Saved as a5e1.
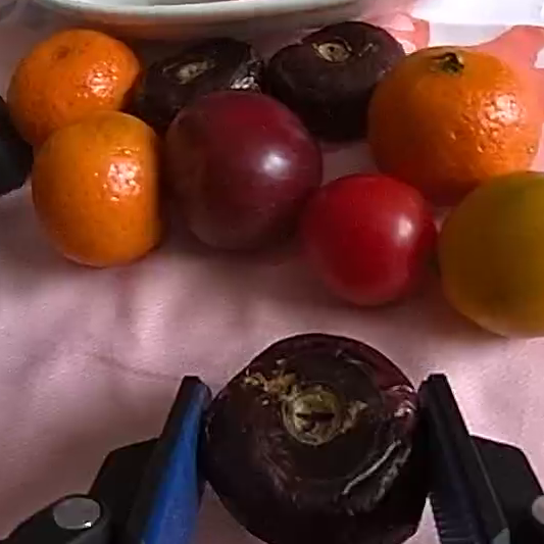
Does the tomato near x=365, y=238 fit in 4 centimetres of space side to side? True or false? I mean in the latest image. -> true
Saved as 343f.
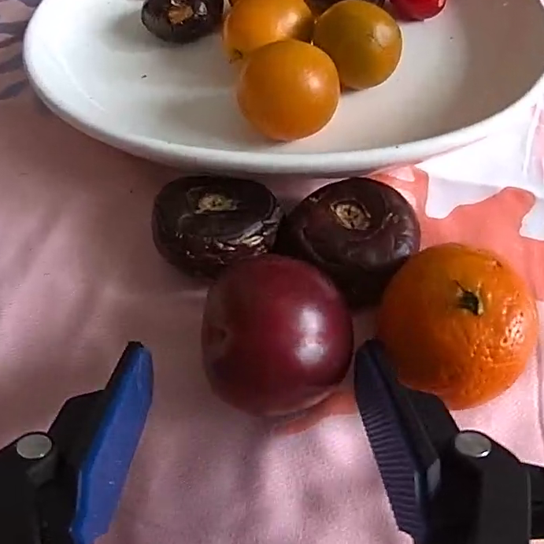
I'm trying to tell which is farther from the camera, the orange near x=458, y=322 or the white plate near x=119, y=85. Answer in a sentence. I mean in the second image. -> Measured from the camera, the farther of the orange near x=458, y=322 and the white plate near x=119, y=85 is the white plate.
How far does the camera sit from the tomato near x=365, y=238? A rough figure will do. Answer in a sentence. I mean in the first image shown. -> Along the camera's viewing axis, the tomato near x=365, y=238 is 13 centimetres out.
